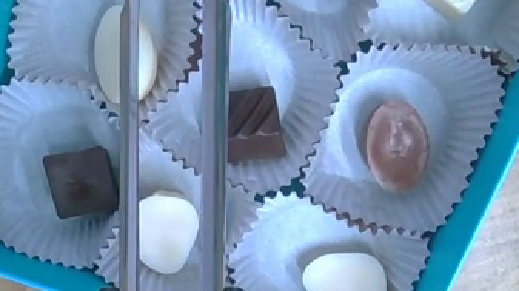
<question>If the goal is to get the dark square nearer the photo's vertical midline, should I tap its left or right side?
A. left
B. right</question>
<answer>A. left</answer>
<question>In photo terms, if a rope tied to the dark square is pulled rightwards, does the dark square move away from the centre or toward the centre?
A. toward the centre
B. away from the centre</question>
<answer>A. toward the centre</answer>
